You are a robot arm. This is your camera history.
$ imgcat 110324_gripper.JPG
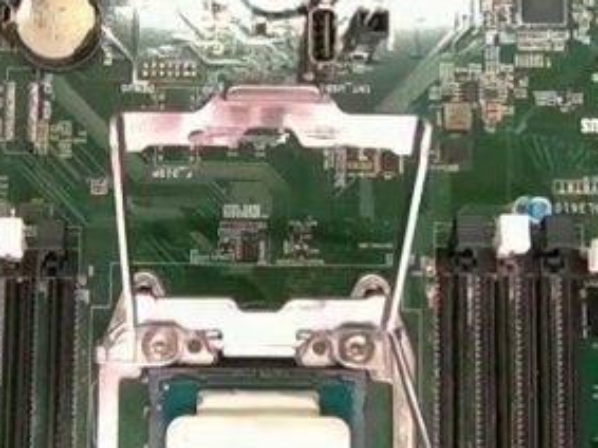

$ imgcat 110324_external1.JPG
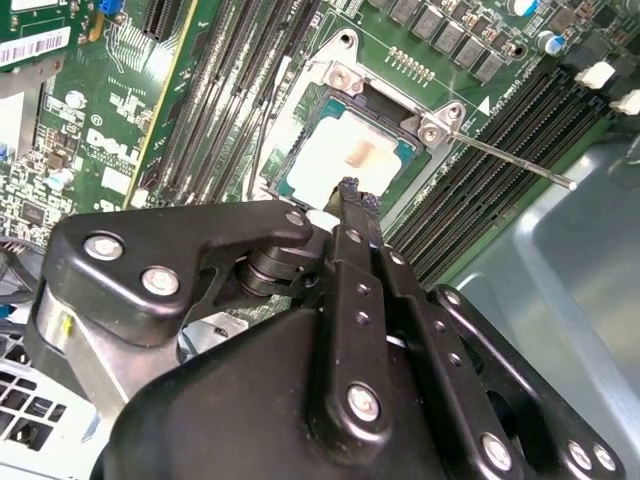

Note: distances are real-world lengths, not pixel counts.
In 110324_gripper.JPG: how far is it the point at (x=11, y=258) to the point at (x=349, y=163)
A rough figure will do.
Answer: About 3 inches.
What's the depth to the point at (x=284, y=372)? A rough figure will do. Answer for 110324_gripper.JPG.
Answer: About 8 inches.
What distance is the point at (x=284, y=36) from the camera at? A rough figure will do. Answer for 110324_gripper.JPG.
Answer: About 8 inches.
